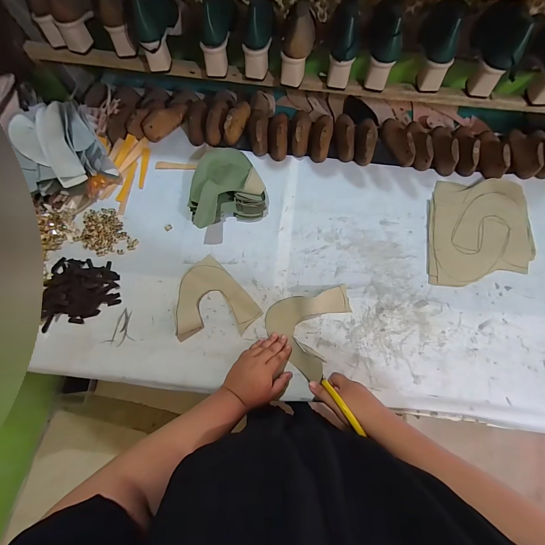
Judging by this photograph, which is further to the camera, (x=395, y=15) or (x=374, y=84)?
(x=374, y=84)

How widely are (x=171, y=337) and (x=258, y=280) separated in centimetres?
21.6

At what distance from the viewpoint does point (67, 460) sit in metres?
1.218

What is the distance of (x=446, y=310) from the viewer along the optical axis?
23.10 inches

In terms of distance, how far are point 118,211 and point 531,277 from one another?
93.9cm

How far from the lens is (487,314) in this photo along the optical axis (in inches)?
22.87

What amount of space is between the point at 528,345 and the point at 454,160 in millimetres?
421

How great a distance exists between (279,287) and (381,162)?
40.6 centimetres

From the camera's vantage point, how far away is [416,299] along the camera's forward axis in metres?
0.597

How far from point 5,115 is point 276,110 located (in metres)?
0.709

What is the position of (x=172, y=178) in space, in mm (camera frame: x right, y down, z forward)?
(-253, -237, 716)

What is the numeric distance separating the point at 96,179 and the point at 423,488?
32.17 inches

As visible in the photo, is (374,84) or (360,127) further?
(360,127)

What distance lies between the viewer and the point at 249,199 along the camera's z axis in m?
0.617

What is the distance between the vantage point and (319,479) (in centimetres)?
24.3

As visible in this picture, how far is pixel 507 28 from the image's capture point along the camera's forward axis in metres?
0.549

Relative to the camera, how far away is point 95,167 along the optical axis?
0.659m

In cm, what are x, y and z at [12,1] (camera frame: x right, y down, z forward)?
(-61.7, -64.4, 67.1)

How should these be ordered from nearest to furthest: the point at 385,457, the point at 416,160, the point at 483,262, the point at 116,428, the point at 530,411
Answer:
the point at 385,457, the point at 530,411, the point at 483,262, the point at 416,160, the point at 116,428

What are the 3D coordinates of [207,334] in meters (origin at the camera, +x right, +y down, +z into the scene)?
(-0.136, 0.128, 0.587)

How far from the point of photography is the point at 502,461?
1229 millimetres

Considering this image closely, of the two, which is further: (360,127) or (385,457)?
(360,127)

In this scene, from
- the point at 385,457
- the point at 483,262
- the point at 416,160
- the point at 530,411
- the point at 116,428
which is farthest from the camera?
the point at 116,428
